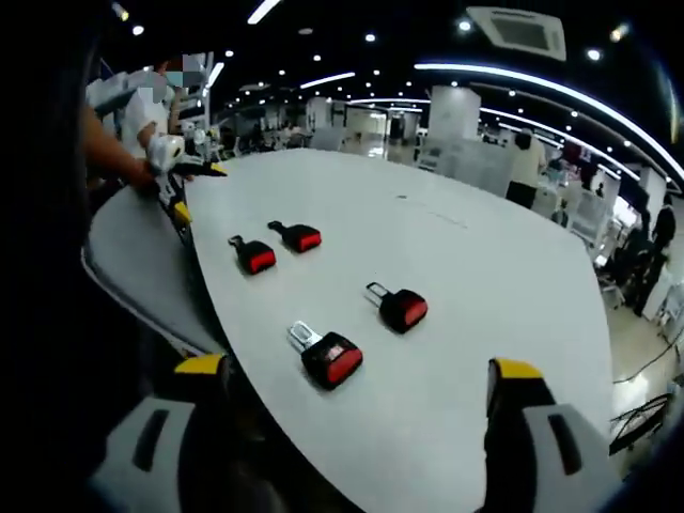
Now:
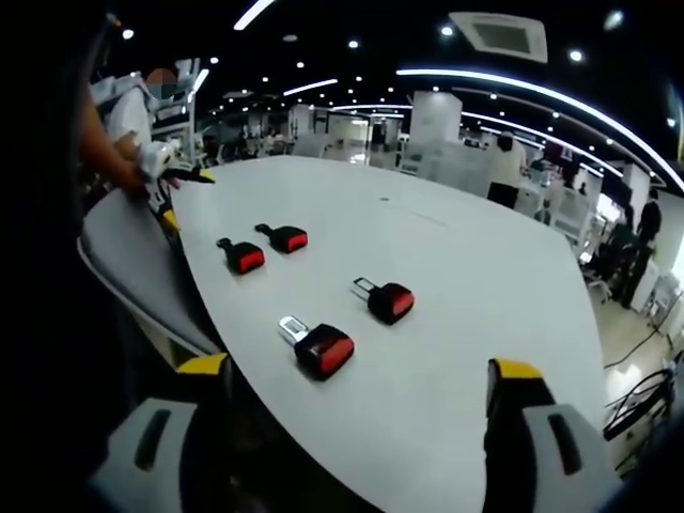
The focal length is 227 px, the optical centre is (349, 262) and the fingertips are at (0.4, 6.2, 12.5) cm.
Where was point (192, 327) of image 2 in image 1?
[202, 330]
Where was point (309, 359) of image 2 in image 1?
[316, 368]
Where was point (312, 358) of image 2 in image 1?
[319, 367]
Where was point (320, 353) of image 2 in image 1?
[327, 362]
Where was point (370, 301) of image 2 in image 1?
[382, 308]
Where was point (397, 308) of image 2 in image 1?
[409, 317]
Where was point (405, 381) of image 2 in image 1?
[414, 389]
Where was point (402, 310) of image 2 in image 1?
[414, 319]
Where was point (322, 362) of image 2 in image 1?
[329, 372]
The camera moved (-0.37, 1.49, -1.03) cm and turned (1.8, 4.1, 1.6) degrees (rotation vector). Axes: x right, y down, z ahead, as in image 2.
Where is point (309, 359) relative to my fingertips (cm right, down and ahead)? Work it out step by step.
Match in image 1: (316, 368)
Lens distortion: too large to triangulate
Estimated depth ≈ 20.4 cm
Right of the camera ≈ -3.9 cm
Down from the camera ≈ 9.5 cm
Offset = (right, down, depth) − fingertips = (-3.9, 9.5, 20.4) − (0.4, 6.2, 12.5) = (-4.3, 3.3, 7.9) cm
If I closed now, would that point be between the fingertips? no
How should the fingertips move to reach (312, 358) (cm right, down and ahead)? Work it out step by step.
Match in image 1: (319, 367)
Lens distortion: too large to triangulate
Estimated depth ≈ 20.2 cm
Right of the camera ≈ -3.5 cm
Down from the camera ≈ 9.3 cm
Offset = (right, down, depth) − fingertips = (-3.5, 9.3, 20.2) − (0.4, 6.2, 12.5) = (-3.9, 3.1, 7.7) cm
If I closed now, would that point be between the fingertips? no
